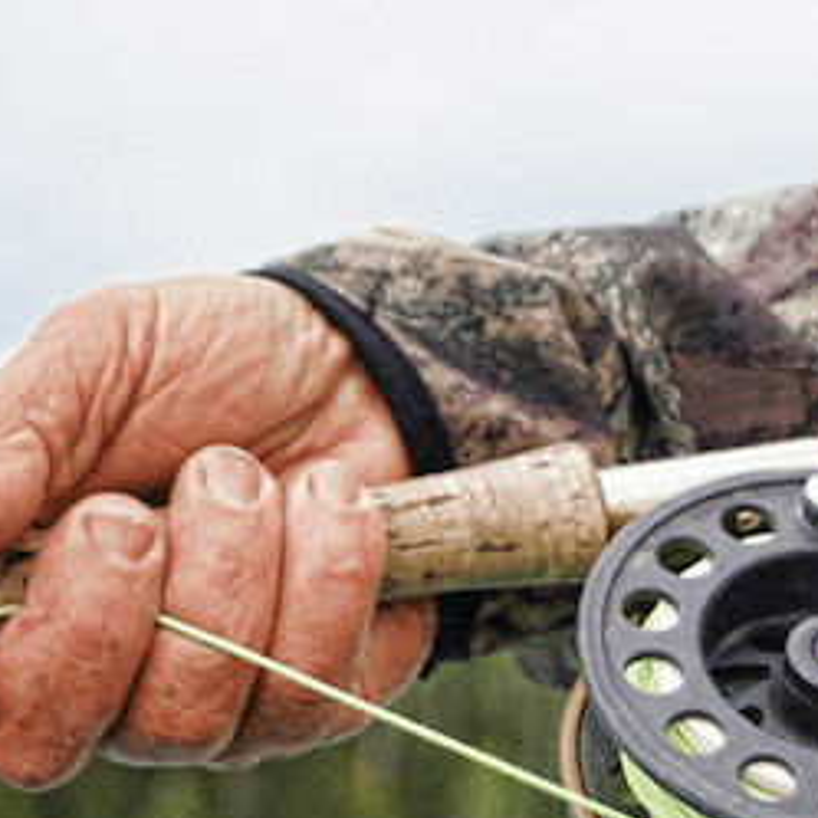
[request] Tell me the distance from the viewpoint to the jacket cuff.
[reply] 58.4 cm
[request] Estimate the camera's range to the cork rod grip at <422, 533>.
[reply] 55.3 cm
[request] Is the point at <711, 415> or is the point at <34, 632> the farther one from the camera?
[reply] The point at <711, 415>
[request] Judging from the image, how far is the cork rod grip at <422, 533> from the jacket cuff at <405, 422>?
[reply] 3.9 cm
[request] Need depth of the point at <688, 402> from the camera.
[reply] 60.9 cm
[request] Let me check the distance from the point at <711, 415> to the point at <474, 382>.
[reply] 5.3 cm
[request] the depth at the point at <474, 382>?
[reply] 59.1 cm
